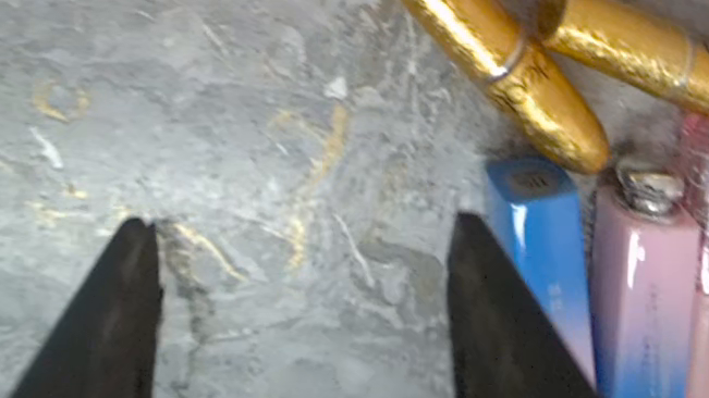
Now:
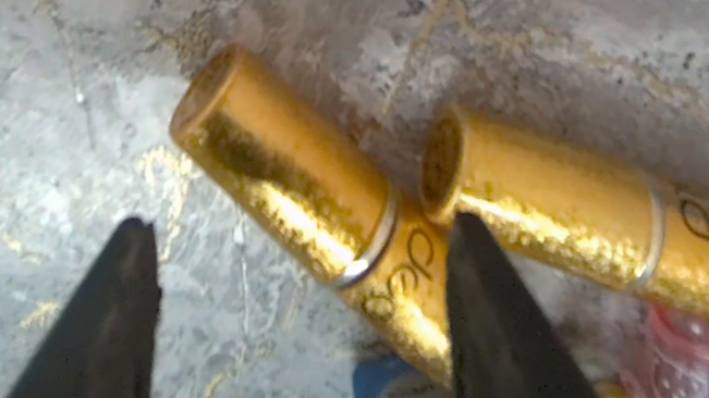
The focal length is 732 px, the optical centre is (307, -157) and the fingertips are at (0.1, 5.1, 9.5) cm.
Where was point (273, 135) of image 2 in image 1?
out of view
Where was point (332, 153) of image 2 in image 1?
[482, 4]
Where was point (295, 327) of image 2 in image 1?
[446, 135]
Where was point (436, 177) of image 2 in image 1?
[547, 21]
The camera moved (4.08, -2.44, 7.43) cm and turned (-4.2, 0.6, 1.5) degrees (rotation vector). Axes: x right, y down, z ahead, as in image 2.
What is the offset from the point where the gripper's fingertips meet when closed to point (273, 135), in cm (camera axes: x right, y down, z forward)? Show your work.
In image 1: out of view, so can't triangulate
Estimated depth ≈ 11.3 cm
Right of the camera ≈ -0.5 cm
Down from the camera ≈ 4.2 cm
From the fingertips = (right, down, depth) − fingertips = (-0.5, 4.2, 11.3) − (0.1, 5.1, 9.5) = (-0.6, -0.9, 1.8) cm
Between the fingers? no
